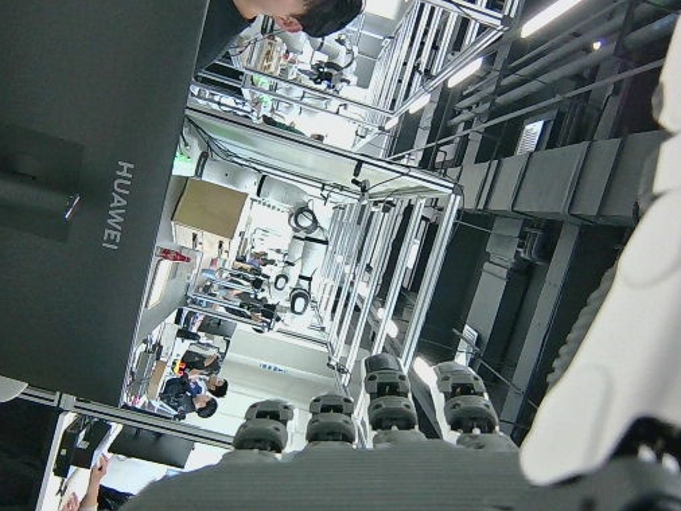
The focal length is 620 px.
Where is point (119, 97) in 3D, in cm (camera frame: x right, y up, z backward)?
(-25.2, 18.0, -71.2)

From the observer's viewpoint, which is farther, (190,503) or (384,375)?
(384,375)

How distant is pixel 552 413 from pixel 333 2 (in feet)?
4.554

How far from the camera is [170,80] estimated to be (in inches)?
28.00

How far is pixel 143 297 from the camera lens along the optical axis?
77.2 centimetres

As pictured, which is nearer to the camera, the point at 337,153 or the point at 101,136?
the point at 101,136

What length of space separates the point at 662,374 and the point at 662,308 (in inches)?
0.42

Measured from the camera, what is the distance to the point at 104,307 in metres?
0.769

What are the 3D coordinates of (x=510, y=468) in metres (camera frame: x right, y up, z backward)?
(0.032, -0.040, -0.115)

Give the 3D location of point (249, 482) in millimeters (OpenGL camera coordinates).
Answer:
(-16, -39, -107)

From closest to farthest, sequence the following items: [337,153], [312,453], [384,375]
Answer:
[312,453], [384,375], [337,153]

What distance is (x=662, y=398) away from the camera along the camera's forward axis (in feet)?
0.307

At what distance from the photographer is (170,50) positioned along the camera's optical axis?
705mm

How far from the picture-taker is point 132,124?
28.29 inches

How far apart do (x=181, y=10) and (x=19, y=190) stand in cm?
26.4

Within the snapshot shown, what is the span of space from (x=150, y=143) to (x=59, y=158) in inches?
4.22

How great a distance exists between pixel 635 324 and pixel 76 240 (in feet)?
2.439

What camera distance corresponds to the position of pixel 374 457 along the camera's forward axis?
0.116 m

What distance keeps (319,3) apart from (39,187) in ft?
2.898

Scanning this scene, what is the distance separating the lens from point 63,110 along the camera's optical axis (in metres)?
0.715

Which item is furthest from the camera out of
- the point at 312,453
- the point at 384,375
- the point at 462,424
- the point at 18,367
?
the point at 18,367

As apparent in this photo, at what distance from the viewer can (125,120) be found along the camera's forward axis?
2.354 ft

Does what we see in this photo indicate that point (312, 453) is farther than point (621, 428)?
Yes
